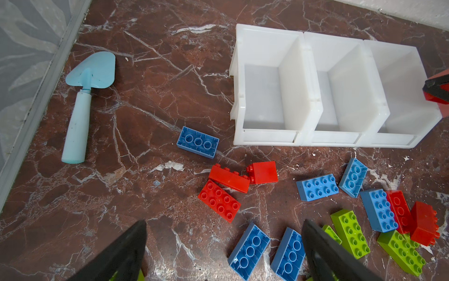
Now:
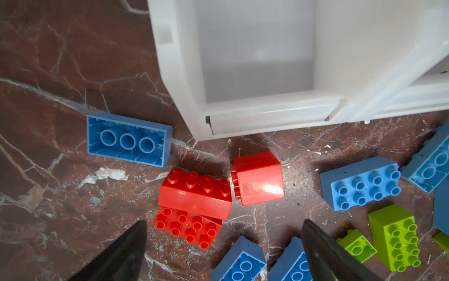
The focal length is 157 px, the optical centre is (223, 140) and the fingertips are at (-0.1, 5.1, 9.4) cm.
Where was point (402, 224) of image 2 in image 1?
[348, 215]
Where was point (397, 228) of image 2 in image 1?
[346, 217]
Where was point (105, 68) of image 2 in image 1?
[190, 112]
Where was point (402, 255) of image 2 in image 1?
[356, 241]
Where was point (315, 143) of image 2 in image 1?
[290, 162]
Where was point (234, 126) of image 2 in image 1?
[253, 137]
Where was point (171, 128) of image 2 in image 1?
[219, 140]
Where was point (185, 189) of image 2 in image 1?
[225, 169]
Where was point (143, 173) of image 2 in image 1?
[194, 167]
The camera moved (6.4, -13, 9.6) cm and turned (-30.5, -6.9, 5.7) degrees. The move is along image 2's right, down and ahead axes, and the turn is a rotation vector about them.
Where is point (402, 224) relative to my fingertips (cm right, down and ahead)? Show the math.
In image 1: (348, 215)
Lens distortion: small
With the camera's turn undone = (348, 215) rotated by (30.5, 6.9, -5.7) degrees = (373, 116)
Disparity in y = 116 − 224 = -108 px
Pixels from centre = 116 − 140 = -24 px
Depth = (focal length × move down − pixels from centre × move ahead) / disparity = (157 × (-13) − (-24) × 9.6) / (-108) = (-2041 − (-230.4)) / (-108) = -1810.6 / (-108) = 16.8 cm
Right of the camera ≈ 19.2 cm
Down from the camera ≈ 8.4 cm
Offset = (right, down, depth) − fingertips = (19.2, 8.4, 16.8) − (-0.1, 5.1, 9.4) = (19.3, 3.3, 7.4) cm
If I closed now, would that point be between the fingertips? no
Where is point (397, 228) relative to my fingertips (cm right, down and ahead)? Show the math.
In image 1: (346, 217)
Lens distortion: small
With the camera's turn undone = (346, 217) rotated by (30.5, 6.9, -5.7) degrees = (370, 118)
Disparity in y = 118 − 228 = -110 px
Pixels from centre = 118 − 140 = -22 px
Depth = (focal length × move down − pixels from centre × move ahead) / disparity = (157 × (-13) − (-22) × 9.6) / (-110) = (-2041 − (-211.2)) / (-110) = -1829.8 / (-110) = 16.6 cm
Right of the camera ≈ 18.5 cm
Down from the camera ≈ 8.8 cm
Offset = (right, down, depth) − fingertips = (18.5, 8.8, 16.6) − (-0.1, 5.1, 9.4) = (18.6, 3.7, 7.2) cm
If I closed now, would that point be between the fingertips? no
